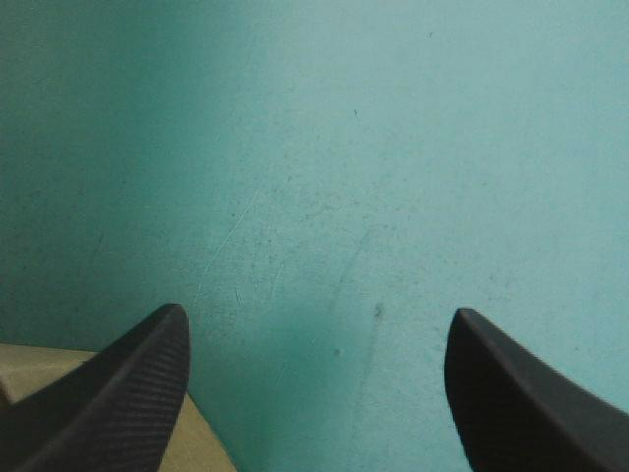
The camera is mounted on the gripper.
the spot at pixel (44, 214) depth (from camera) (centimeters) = 33.6
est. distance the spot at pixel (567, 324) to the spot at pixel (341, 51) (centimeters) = 25.3
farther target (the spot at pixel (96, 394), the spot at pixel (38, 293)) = spot at pixel (38, 293)
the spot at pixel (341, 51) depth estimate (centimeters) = 37.6
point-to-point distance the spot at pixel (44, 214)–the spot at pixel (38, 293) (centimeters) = 5.3
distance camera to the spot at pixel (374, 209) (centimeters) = 34.5
